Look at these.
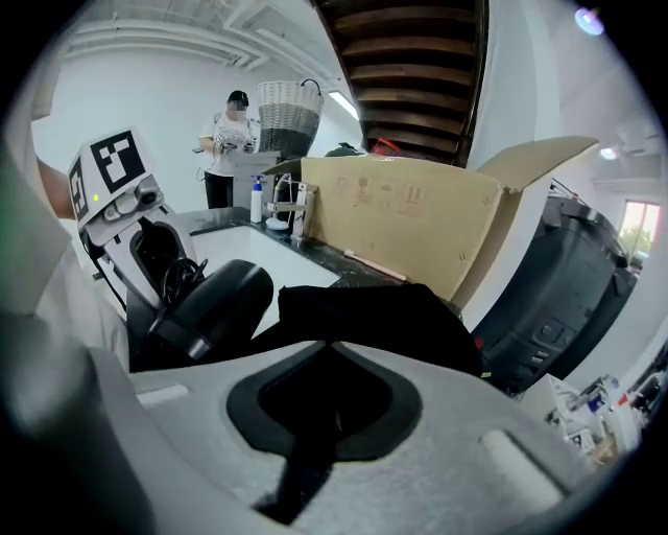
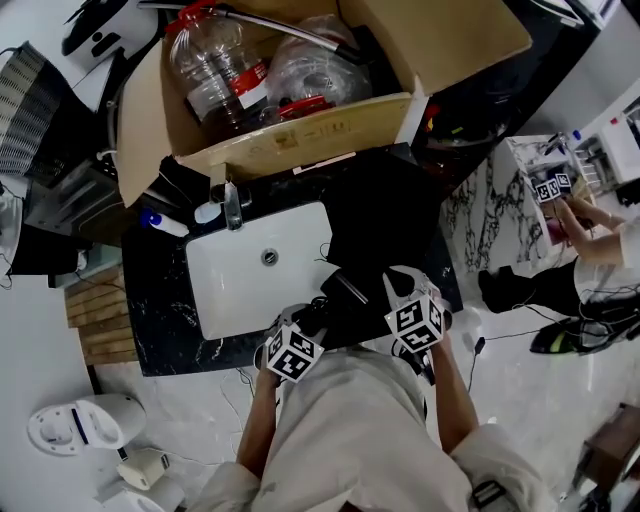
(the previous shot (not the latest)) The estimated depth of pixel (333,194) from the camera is 41.1 cm.
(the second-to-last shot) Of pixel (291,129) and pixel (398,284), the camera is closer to pixel (398,284).
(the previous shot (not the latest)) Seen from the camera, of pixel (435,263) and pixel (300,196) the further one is pixel (300,196).
